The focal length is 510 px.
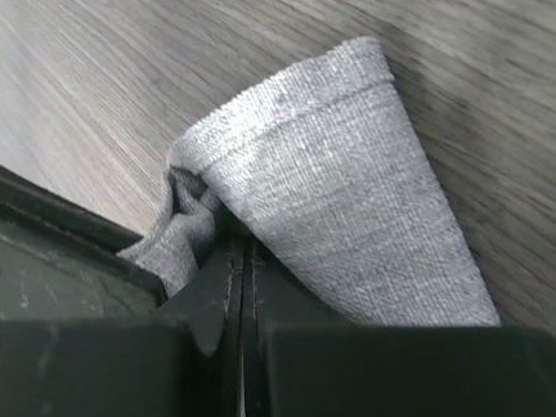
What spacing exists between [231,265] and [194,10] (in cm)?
8.2

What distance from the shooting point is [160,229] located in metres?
0.113

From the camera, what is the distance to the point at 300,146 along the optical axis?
0.342ft

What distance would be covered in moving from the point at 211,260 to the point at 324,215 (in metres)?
0.030

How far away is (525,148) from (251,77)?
0.246ft

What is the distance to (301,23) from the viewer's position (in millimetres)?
122

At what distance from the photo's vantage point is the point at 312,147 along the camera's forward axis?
4.08 inches

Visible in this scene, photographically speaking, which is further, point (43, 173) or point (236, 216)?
point (43, 173)

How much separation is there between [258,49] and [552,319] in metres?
0.094

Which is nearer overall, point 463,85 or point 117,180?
point 463,85

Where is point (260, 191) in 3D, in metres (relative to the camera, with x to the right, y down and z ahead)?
(-0.004, -0.004, 0.110)

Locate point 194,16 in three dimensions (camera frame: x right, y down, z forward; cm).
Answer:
(-2.5, -5.9, 15.0)

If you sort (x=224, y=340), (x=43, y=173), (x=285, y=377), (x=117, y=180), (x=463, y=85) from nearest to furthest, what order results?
(x=285, y=377)
(x=224, y=340)
(x=463, y=85)
(x=117, y=180)
(x=43, y=173)

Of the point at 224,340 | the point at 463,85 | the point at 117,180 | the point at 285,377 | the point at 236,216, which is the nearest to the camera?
the point at 285,377

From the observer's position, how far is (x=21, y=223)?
97 millimetres

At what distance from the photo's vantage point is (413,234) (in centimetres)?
10.3

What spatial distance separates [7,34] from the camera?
0.894 feet

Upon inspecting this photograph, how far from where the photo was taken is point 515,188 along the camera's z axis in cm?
9.7

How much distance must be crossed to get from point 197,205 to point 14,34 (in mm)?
211

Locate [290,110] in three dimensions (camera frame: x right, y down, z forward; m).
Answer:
(0.002, -0.020, 0.103)

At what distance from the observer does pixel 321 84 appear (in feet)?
0.330

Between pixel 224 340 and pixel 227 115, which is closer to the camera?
pixel 224 340
